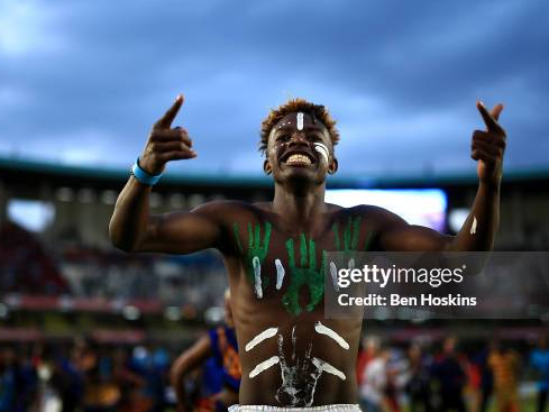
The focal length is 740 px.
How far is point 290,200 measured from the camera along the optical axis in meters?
3.46

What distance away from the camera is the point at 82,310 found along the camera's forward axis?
3764 centimetres

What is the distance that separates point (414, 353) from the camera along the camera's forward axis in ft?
51.3

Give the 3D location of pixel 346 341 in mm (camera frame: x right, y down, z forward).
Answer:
(318, 601, 3275)

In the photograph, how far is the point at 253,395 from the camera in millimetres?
3209

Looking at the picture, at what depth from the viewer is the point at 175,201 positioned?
50.2m

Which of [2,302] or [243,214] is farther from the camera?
[2,302]

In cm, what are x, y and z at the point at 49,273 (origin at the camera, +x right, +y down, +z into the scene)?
(-1214, 364, 3977)

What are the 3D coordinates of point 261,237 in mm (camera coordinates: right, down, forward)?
(-62, 143, 3368)

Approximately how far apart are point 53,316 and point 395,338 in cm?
1783

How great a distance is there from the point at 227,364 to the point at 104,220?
4299cm

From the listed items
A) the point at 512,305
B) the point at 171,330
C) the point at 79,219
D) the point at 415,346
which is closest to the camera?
the point at 415,346

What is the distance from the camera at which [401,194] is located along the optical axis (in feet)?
135

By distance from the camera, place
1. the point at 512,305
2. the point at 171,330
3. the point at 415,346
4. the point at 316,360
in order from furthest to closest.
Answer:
the point at 171,330, the point at 512,305, the point at 415,346, the point at 316,360

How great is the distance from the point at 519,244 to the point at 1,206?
103ft

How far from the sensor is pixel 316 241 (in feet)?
11.1

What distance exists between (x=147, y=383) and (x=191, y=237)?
1082 centimetres

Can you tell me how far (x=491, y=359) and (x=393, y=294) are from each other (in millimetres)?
10851

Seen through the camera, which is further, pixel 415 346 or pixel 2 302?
pixel 2 302

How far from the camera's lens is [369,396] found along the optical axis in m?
14.2

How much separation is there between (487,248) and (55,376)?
10905 mm

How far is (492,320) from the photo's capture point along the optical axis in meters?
41.3

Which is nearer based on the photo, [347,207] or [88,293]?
[347,207]
